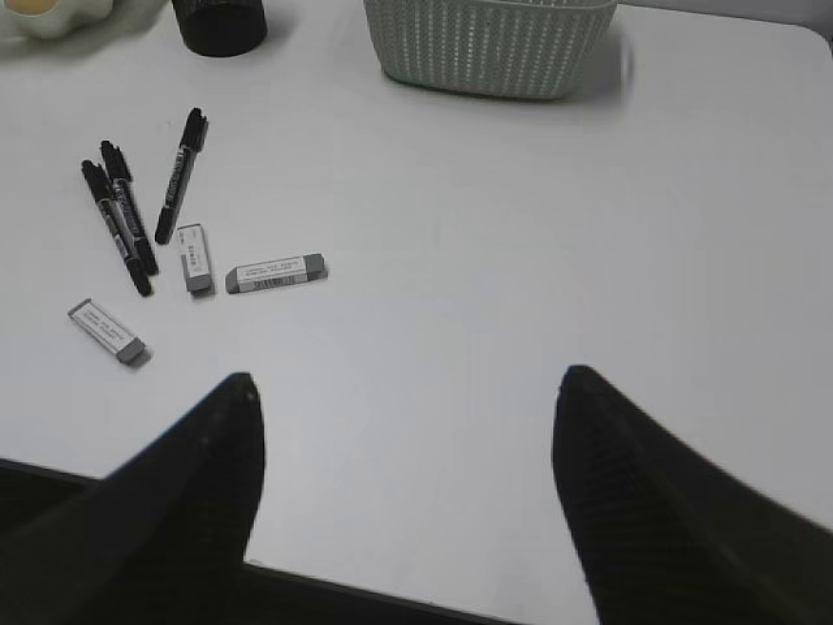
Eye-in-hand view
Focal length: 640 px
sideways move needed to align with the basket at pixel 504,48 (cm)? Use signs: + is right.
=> 7.9
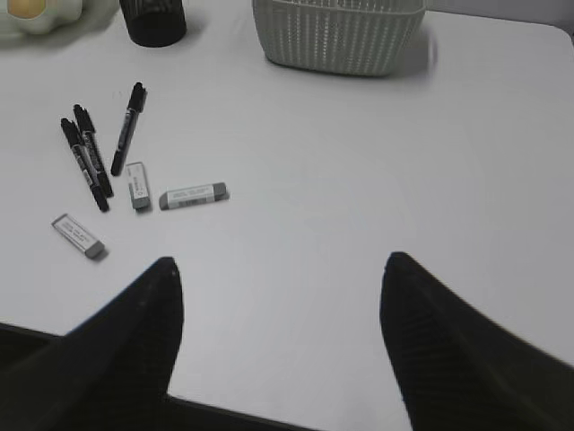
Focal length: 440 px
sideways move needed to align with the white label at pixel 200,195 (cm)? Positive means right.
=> -7.3
